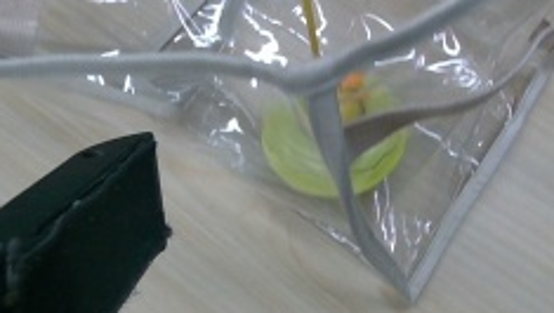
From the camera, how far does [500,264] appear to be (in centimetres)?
31.7

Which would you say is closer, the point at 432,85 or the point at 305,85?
the point at 305,85

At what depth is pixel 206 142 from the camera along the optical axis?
1.169 feet

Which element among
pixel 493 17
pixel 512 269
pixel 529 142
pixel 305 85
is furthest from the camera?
pixel 493 17

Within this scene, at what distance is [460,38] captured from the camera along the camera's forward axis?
1.201ft

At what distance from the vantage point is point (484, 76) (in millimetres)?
356

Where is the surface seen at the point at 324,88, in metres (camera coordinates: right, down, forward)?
(0.015, -0.021, 0.156)

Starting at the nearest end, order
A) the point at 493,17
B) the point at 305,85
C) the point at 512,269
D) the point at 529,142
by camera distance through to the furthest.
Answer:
the point at 305,85, the point at 512,269, the point at 529,142, the point at 493,17

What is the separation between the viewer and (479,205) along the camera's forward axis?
32.9cm

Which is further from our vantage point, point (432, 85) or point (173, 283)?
point (432, 85)

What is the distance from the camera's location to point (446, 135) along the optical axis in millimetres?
345

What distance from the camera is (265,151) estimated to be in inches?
13.82

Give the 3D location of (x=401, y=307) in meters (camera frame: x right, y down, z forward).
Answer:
(0.077, 0.093, 0.315)

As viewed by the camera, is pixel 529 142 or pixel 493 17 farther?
pixel 493 17

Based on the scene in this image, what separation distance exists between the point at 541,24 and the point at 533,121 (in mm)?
71

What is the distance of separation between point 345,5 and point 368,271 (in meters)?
0.197

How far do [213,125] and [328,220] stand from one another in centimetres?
10.1

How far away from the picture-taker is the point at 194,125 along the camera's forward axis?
0.360 meters

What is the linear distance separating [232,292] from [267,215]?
0.168ft

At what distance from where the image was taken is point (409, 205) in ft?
1.092

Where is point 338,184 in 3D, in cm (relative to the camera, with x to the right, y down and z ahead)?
(2.3, 1.0, 18.7)

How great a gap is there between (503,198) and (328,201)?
118 mm

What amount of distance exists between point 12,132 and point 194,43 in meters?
0.131
